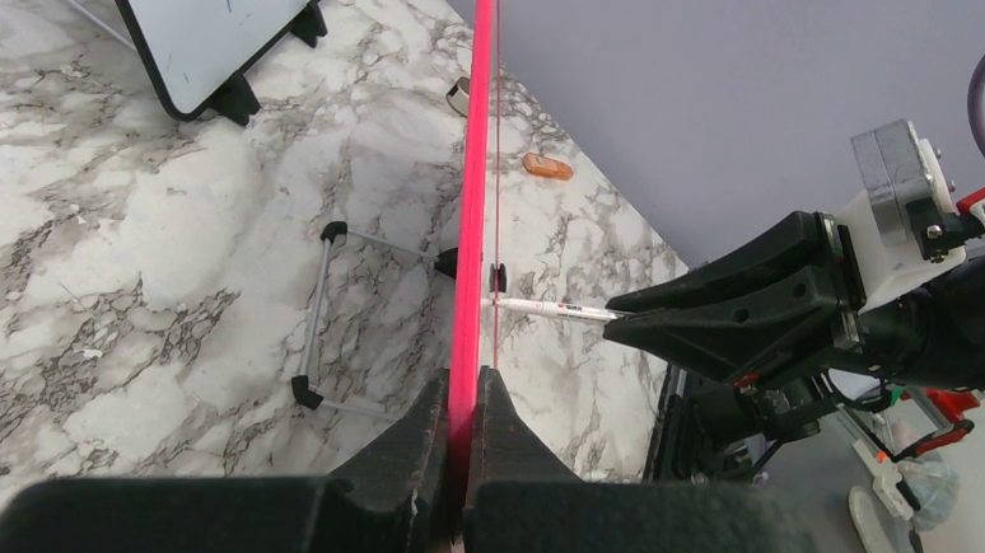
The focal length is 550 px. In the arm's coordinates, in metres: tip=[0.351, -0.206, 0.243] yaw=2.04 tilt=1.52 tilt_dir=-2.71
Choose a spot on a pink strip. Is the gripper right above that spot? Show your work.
Pink strip: pixel (456, 435)
Spot straight below the gripper: (234, 550)
Offset right in the image ≈ -0.023 m, after correcting for the viewing angle (in raw pixels, the point is right of the landing spot)
Offset up in the image ≈ -0.034 m, after correcting for the viewing angle (in raw pixels, the point is above the landing spot)
Image right, in the arm's axes = (cos(yaw), sin(yaw)) = (cos(2.04), sin(2.04)) = (-0.452, 0.892)
Image up, in the arm's axes = (-sin(yaw), cos(yaw)) = (-0.892, -0.452)
Move = offset right * image right + offset up * image up = -0.023 * (-0.452, 0.892) + (-0.034) * (-0.892, -0.452) = (0.041, -0.005) m
Target = tip + move = (0.351, -0.206) + (0.041, -0.005) = (0.392, -0.211) m
Length of the move = sqrt(0.041^2 + (-0.005)^2) = 0.041 m
Lined up (within 0.02 m)? 0.041 >= 0.02, so no
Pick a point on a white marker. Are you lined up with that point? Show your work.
White marker: pixel (588, 317)
Spot straight below the gripper: (234, 550)
Offset right in the image ≈ 0.140 m
Offset up in the image ≈ 0.125 m
Image right, in the arm's axes = (cos(yaw), sin(yaw)) = (cos(2.04), sin(2.04)) = (-0.452, 0.892)
Image up, in the arm's axes = (-sin(yaw), cos(yaw)) = (-0.892, -0.452)
Move = offset right * image right + offset up * image up = 0.140 * (-0.452, 0.892) + 0.125 * (-0.892, -0.452) = (-0.175, 0.068) m
Target = tip + move = (0.351, -0.206) + (-0.175, 0.068) = (0.176, -0.138) m
Length of the move = sqrt((-0.175)^2 + 0.068^2) = 0.188 m
Lined up (within 0.02 m)? 0.188 >= 0.02, so no
